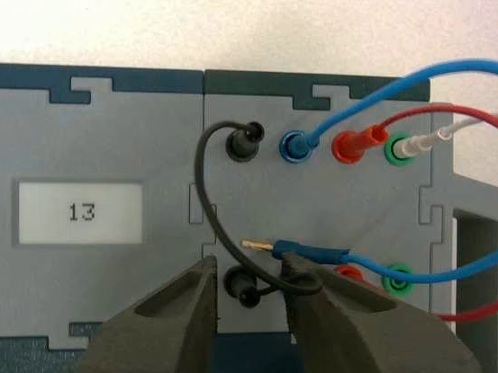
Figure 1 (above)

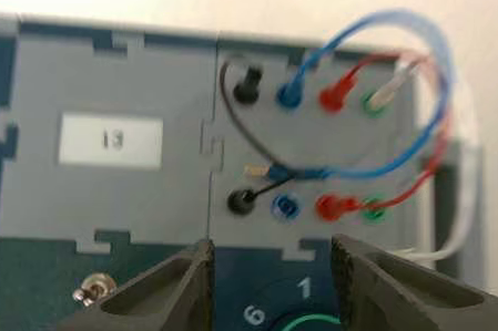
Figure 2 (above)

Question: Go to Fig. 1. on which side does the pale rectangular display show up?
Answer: left

